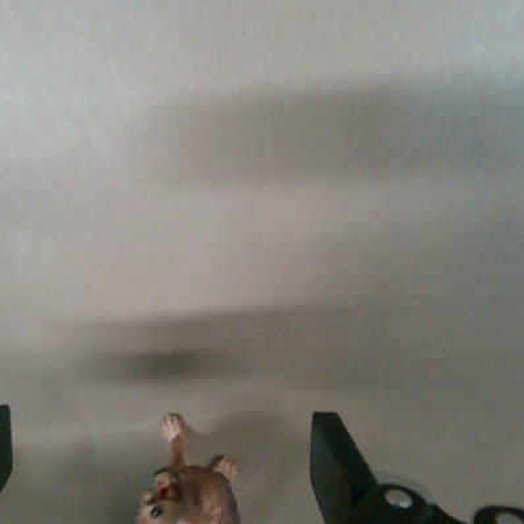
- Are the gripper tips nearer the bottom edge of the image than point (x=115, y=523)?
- no
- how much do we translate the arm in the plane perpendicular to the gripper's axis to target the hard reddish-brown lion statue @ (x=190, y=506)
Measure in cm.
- right by 0.9 cm, then down by 1.4 cm
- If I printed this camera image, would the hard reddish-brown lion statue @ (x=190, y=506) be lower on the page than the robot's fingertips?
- yes
